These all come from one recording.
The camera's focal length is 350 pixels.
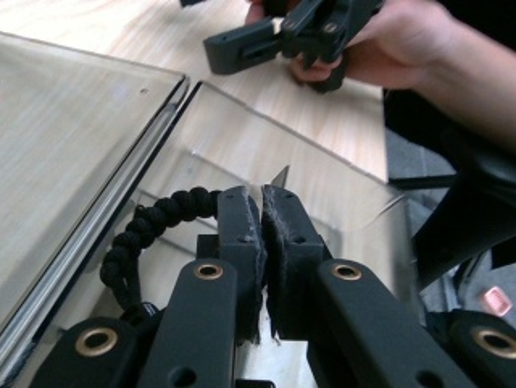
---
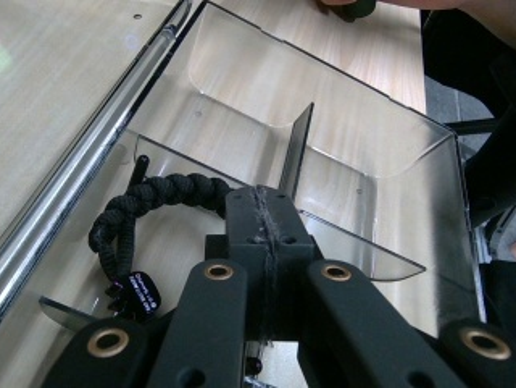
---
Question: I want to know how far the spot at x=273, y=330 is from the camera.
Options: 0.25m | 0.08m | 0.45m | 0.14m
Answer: 0.08m

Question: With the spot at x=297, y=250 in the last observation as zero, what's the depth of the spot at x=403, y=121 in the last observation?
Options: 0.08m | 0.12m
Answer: 0.08m

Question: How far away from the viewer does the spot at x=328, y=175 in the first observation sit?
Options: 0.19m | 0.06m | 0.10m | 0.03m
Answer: 0.19m

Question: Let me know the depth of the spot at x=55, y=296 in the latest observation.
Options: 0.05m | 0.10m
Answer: 0.10m

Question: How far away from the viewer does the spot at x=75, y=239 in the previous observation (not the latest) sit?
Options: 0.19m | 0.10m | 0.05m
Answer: 0.10m

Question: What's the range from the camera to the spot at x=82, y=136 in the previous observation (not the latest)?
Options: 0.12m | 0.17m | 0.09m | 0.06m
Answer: 0.17m

